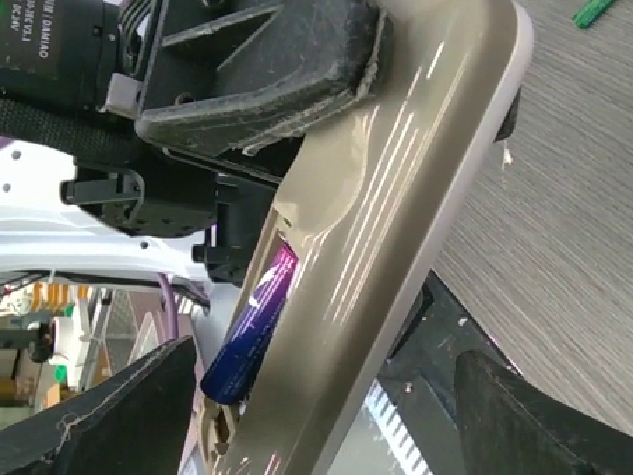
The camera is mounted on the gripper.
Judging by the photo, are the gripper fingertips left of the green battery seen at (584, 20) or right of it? left
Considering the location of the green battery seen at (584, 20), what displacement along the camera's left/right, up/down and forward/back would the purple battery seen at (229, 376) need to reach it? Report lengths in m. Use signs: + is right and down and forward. [+0.174, -0.181, +0.215]
